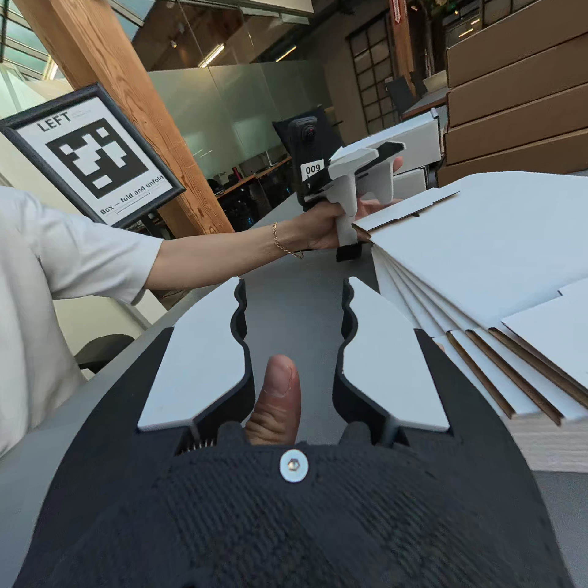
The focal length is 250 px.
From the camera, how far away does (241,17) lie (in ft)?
9.694

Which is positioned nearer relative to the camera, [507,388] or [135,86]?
[507,388]

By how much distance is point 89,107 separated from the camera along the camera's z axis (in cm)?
61.6

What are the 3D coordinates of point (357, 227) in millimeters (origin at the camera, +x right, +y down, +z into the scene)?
(72, -75, 278)

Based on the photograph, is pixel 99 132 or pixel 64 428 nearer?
pixel 64 428

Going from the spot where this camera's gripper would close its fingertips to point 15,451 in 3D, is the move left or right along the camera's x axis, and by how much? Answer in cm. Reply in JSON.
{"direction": "left", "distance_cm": 37.0}

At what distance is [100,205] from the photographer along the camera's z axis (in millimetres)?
625

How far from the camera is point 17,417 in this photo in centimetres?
34.8

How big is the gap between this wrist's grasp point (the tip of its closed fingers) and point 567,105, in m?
0.379

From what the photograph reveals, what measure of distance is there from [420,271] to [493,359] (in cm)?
7.6

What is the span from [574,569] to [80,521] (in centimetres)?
18.5

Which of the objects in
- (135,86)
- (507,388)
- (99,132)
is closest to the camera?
(507,388)

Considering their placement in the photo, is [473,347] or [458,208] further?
[458,208]

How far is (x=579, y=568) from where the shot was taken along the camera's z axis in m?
0.105

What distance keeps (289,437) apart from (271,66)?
14.883ft

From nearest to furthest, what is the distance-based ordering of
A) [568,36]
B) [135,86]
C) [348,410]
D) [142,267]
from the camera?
[348,410] → [568,36] → [142,267] → [135,86]

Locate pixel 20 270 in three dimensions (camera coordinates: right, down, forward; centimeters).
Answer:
(-39.7, -3.4, 35.9)

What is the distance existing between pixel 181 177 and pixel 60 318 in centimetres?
142.1

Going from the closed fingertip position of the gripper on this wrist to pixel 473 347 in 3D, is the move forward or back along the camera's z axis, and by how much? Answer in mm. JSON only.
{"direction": "back", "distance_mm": 26}

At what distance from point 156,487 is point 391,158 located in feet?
1.000

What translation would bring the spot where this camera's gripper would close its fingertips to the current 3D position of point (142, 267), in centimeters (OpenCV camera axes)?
(-26.8, -3.9, 29.2)

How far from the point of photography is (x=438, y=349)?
3.24 inches

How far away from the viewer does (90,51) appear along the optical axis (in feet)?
2.314

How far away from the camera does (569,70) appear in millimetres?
259

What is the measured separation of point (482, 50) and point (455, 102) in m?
0.049

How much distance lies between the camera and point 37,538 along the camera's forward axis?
0.143 ft

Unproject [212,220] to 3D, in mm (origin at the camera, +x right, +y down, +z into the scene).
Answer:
(-339, -307, 1029)
